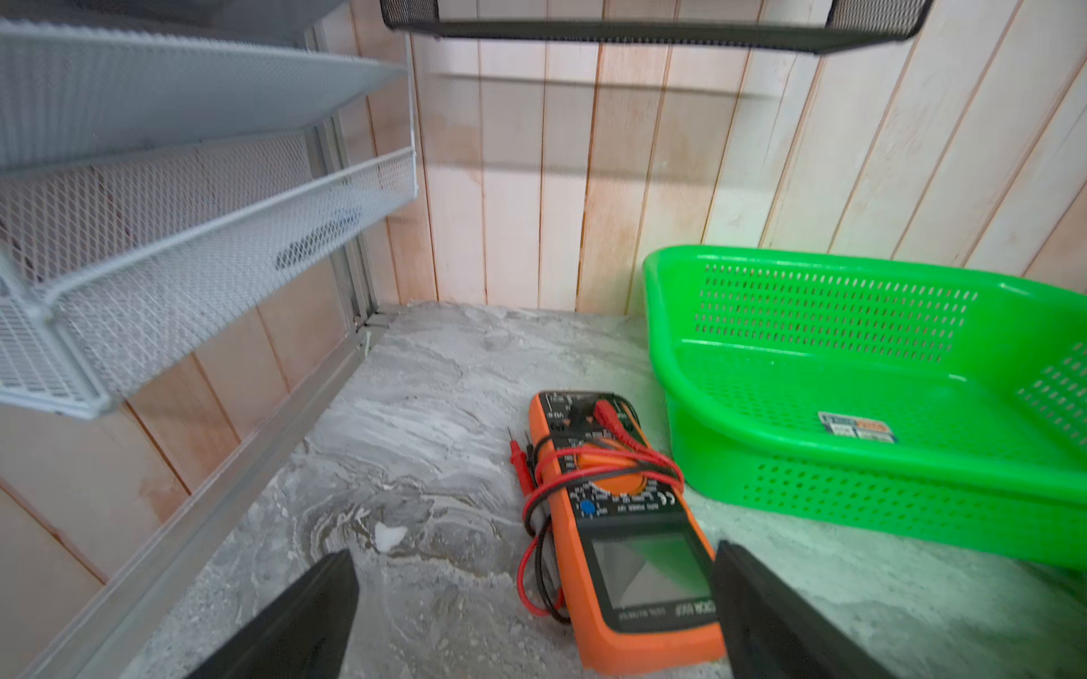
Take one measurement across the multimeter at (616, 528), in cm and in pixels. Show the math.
Physical size ≈ 7.9 cm
Opposite edges: (554, 543), (689, 511)
Size in the image = √((689 - 554)² + (543 - 511)²) = 139 px
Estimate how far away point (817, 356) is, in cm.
39.6
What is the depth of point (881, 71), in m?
0.35
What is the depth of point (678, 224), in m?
0.44
